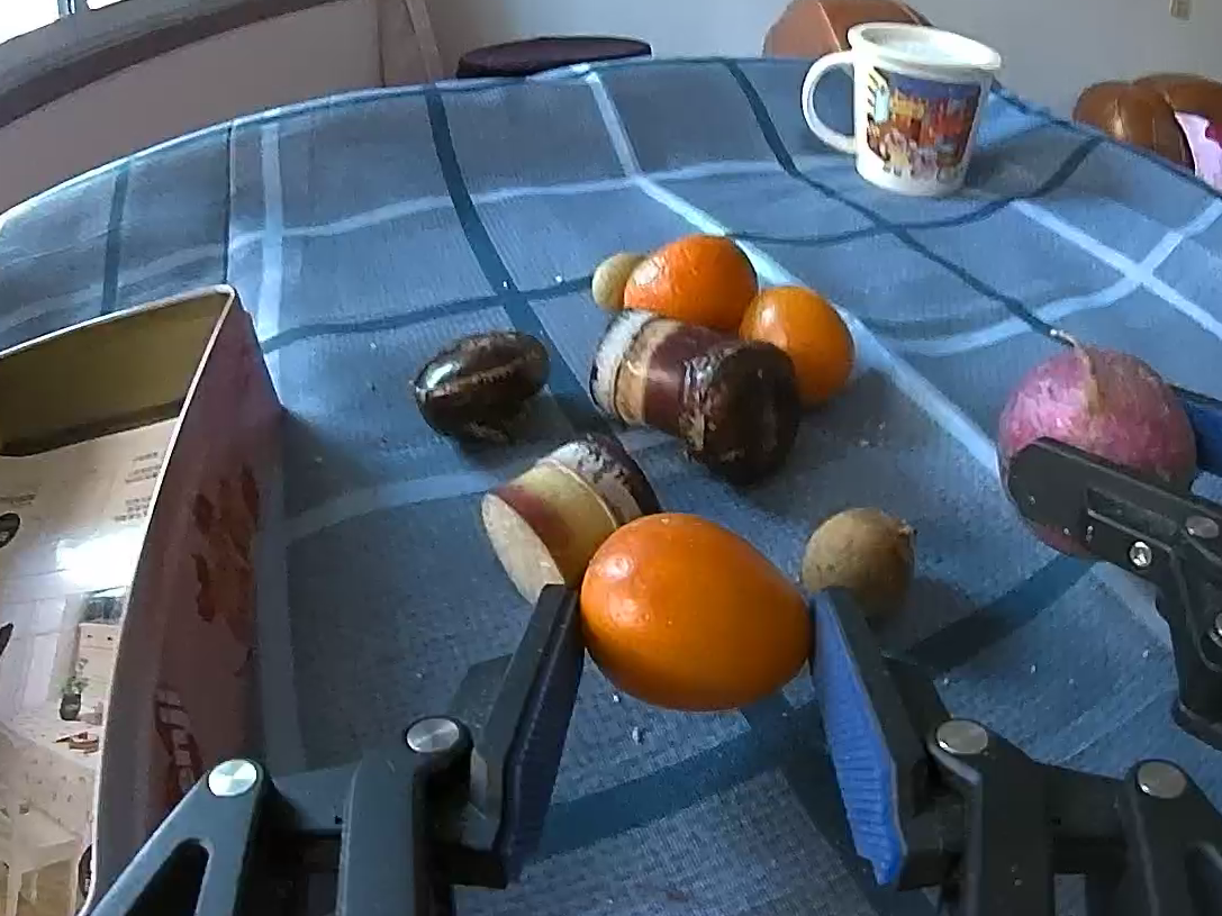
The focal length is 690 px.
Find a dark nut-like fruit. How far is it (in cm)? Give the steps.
Pixel: (482, 382)
Edges: (440, 434), (520, 331)
Size in pixels = sqrt((520 - 440)^2 + (434 - 331)^2) = 130 px
Physical size ≈ 3.9 cm
Distance from the camera = focal length * physical size / size in pixels = 690 * 3.9 / 130 = 20.7 cm
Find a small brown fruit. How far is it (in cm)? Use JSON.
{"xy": [859, 556], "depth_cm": 14.9}
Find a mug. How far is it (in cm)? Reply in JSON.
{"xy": [915, 124], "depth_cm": 37.2}
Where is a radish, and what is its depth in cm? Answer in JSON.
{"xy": [1089, 405], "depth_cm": 12.9}
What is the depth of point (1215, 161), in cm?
161.5
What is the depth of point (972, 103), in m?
0.36
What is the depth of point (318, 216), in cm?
31.8
